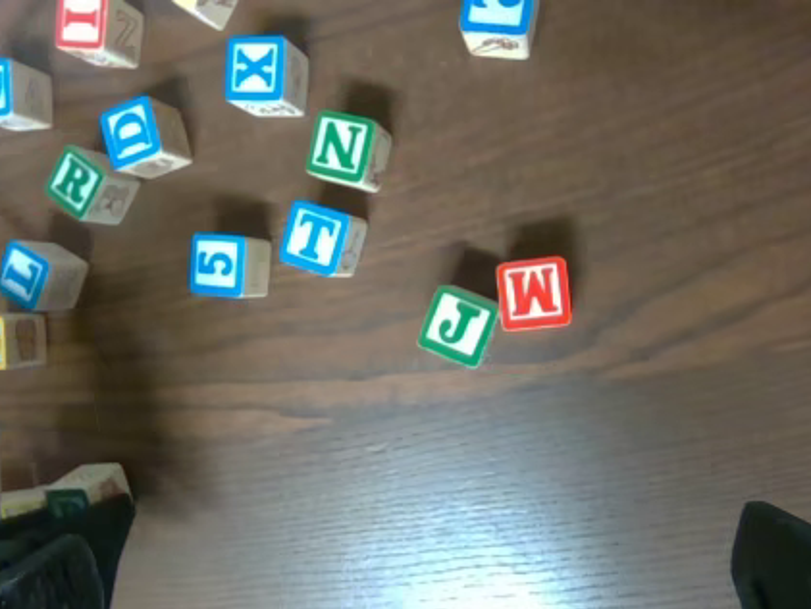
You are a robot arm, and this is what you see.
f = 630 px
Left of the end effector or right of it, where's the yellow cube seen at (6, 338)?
left
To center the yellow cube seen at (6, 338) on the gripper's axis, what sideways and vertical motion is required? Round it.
22 cm to the left, 7 cm down
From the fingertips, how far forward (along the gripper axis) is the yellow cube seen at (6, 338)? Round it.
approximately 25 cm
